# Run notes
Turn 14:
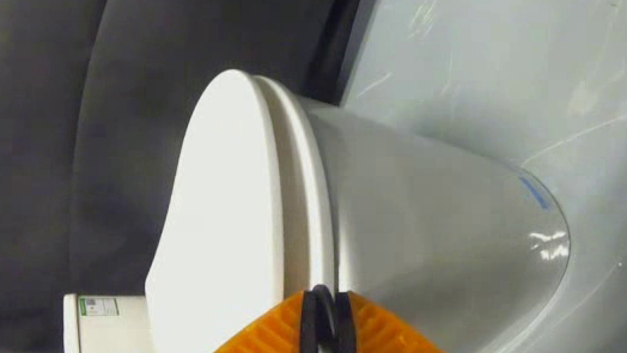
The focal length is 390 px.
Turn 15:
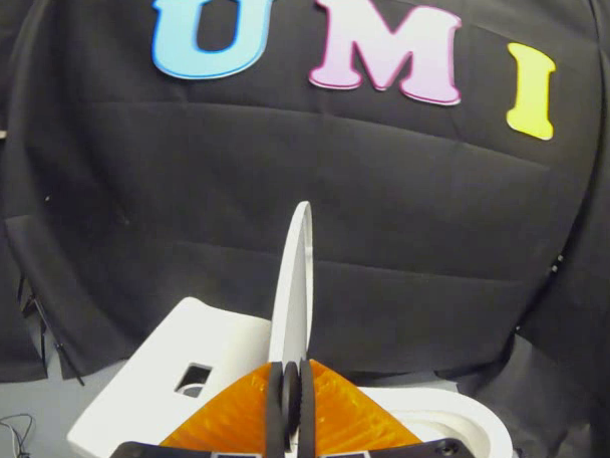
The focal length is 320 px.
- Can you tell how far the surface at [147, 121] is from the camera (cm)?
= 75.2
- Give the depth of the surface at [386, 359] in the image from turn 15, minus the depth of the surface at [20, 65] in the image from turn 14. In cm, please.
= 42.8
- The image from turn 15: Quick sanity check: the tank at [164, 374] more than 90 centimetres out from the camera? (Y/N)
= N
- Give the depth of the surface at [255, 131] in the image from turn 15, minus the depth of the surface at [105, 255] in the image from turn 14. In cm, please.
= -20.3
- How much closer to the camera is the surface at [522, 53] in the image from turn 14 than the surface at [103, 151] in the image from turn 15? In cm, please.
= 30.6
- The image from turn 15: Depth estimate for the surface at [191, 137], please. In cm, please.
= 76.8
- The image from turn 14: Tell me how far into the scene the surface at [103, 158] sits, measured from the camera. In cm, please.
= 80.2
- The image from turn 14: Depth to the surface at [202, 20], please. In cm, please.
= 73.4
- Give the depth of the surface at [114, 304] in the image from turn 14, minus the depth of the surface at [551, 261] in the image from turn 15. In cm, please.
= -26.9
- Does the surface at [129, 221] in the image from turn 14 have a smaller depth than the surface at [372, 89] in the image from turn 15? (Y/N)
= N
